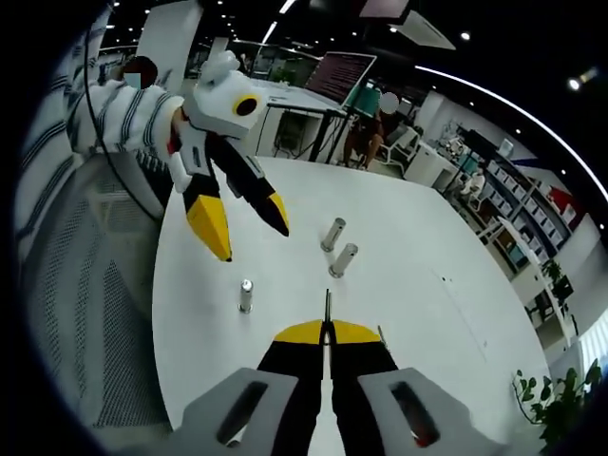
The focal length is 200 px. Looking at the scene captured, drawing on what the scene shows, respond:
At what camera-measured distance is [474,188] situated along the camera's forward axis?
2.954 meters

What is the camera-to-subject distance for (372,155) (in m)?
2.113

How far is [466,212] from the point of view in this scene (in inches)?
136.52

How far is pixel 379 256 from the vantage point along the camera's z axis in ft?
1.327

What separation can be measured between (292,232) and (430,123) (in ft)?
19.854

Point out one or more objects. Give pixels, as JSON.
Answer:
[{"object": "thin cotter pin", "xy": [328, 304]}]

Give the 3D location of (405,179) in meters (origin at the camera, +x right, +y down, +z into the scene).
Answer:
(1.597, -0.969, 3.330)

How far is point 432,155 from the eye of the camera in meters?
2.756

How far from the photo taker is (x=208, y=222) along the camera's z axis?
0.369 feet

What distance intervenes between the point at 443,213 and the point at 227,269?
852 millimetres

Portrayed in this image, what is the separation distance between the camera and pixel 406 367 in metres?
0.236

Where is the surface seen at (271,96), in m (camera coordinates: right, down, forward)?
(-0.150, -0.440, 0.531)

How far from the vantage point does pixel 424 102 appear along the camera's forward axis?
14.295 feet

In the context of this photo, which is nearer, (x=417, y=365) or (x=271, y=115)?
(x=417, y=365)

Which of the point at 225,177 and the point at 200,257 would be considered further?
the point at 225,177

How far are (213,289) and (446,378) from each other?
1.361 feet

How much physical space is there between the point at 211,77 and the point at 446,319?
0.535 meters

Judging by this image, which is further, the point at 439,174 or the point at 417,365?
the point at 439,174
